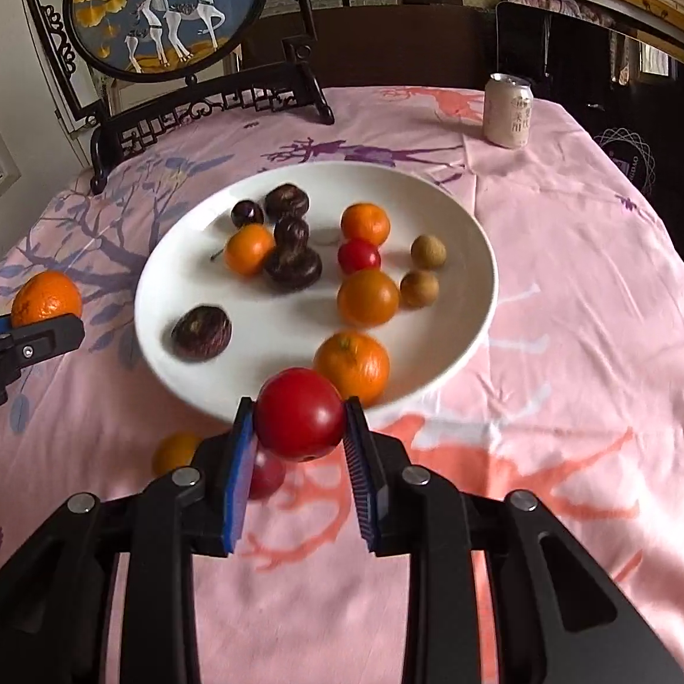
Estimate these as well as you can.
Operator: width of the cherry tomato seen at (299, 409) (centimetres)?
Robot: 2.9 centimetres
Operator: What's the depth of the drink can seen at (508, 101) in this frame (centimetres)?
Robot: 32.4 centimetres
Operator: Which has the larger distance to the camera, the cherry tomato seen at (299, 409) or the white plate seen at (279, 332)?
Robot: the white plate
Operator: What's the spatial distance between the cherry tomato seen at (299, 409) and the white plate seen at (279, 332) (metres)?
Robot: 0.135 metres
